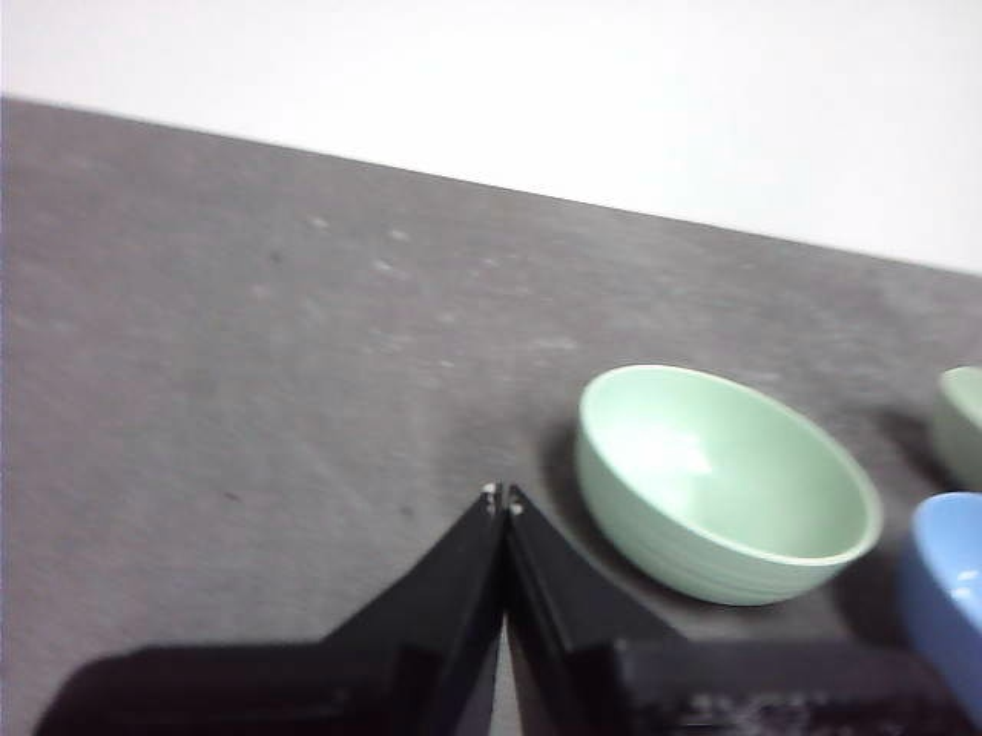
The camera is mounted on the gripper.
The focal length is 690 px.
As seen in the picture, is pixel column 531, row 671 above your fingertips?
no
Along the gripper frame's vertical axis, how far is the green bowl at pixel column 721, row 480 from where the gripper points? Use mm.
down by 115 millimeters
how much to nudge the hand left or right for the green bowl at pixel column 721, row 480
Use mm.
right by 117 millimeters
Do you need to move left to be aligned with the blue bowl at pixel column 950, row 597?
no
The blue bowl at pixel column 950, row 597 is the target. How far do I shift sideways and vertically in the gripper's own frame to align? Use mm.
right by 177 millimeters, down by 110 millimeters
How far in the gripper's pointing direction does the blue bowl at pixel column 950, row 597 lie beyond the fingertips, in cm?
approx. 11.3 centimeters
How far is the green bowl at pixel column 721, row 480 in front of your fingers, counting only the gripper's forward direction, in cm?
approx. 21.3 centimeters
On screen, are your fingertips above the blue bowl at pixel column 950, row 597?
yes
